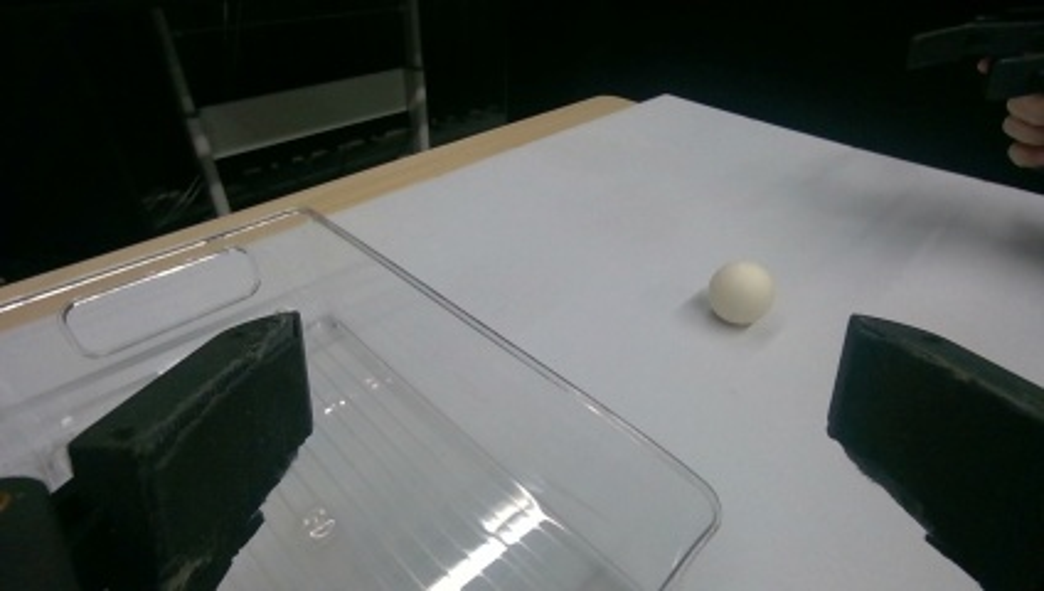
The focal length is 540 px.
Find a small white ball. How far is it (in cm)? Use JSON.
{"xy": [742, 291], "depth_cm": 32.6}
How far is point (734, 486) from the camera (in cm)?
25.5
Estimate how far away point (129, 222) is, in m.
1.314
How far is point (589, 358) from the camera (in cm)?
32.3
